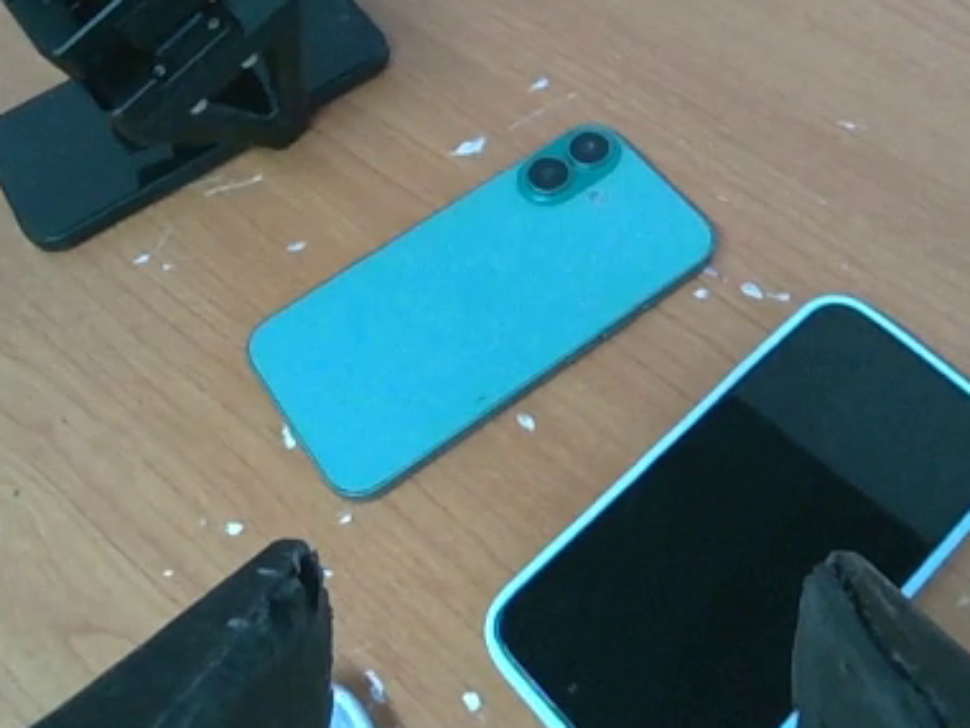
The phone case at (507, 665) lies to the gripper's left.
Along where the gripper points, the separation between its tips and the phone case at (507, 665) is 10.5 centimeters.
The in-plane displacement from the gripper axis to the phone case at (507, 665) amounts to 1.5 centimeters left and 13.9 centimeters down.
